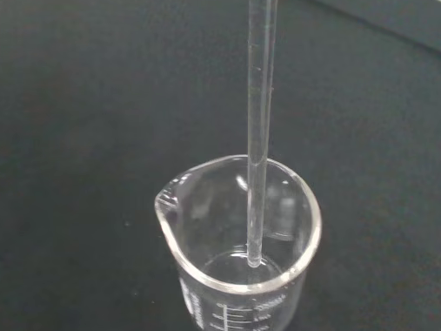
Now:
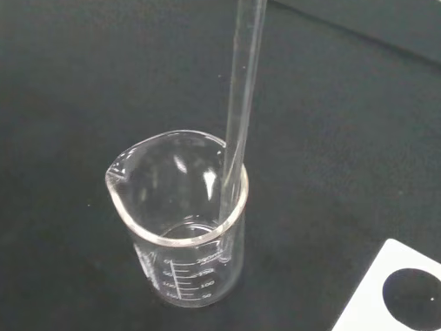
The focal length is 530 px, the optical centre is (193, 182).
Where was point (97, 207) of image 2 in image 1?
[136, 228]
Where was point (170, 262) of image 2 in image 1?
[224, 307]
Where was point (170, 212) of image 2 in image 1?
[219, 242]
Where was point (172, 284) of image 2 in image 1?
[221, 326]
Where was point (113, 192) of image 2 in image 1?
[162, 221]
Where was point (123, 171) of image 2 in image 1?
[174, 198]
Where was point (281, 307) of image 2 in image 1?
out of view
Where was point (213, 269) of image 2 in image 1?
[270, 315]
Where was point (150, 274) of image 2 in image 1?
[196, 313]
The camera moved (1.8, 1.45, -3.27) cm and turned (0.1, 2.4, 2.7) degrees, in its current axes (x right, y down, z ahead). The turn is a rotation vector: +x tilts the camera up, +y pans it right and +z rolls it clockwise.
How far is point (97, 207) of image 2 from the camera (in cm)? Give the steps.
In image 1: (136, 228)
Lens distortion: small
With the camera's turn undone = (136, 228) rotated by (-0.1, -2.4, -2.7) degrees = (116, 232)
Parallax in y = 232 - 207 = 25 px
Pixels from centre = 232 - 182 = 50 px
Depth = (focal length * move down - pixels from centre * move ahead) / parallax = (530 * 1.45 - 50 * (-3.27)) / 25 = (768.5 - (-163.5)) / 25 = 932 / 25 = 37.3 cm
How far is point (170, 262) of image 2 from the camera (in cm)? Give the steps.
In image 1: (224, 307)
Lens distortion: small
With the camera's turn undone = (224, 307) rotated by (-0.1, -2.4, -2.7) degrees = (208, 307)
Parallax in y = 307 - 262 = 45 px
Pixels from centre = 307 - 182 = 125 px
Depth = (focal length * move down - pixels from centre * move ahead) / parallax = (530 * 1.45 - 125 * (-3.27)) / 45 = (768.5 - (-408.75)) / 45 = 1177.25 / 45 = 26.2 cm
